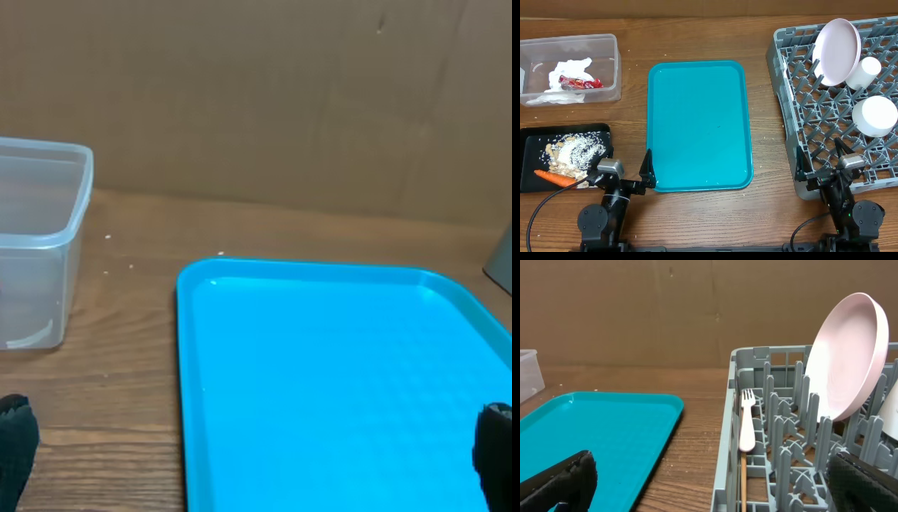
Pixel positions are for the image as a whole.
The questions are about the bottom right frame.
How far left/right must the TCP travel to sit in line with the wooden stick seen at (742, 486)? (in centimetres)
3.5 to the right
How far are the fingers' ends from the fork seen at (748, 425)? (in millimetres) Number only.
280
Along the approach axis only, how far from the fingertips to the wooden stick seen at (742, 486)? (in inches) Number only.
5.2
